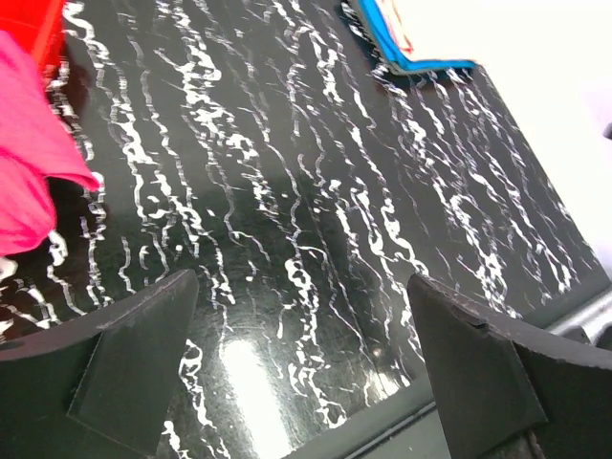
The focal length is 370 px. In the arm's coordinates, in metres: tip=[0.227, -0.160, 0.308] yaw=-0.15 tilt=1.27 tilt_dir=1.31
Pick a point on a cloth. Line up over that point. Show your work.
Cloth: at (39, 150)
Where the gripper would land: (213, 345)
Error right in the image ≈ -0.174 m
Error up in the image ≈ 0.143 m
Image right, in the arm's axes = (cos(yaw), sin(yaw)) = (cos(-0.15), sin(-0.15)) = (0.989, -0.149)
Image up, in the arm's axes = (-sin(yaw), cos(yaw)) = (0.149, 0.989)
Move = error right · image right + error up · image up = -0.174 · (0.989, -0.149) + 0.143 · (0.149, 0.989) = (-0.151, 0.167) m
New position = tip + move = (0.227, -0.160) + (-0.151, 0.167) = (0.076, 0.007) m
Length of the move = √((-0.151)² + 0.167²) = 0.225 m
Lined up before moving (within 0.02 m)? 0.225 ≥ 0.02, so no
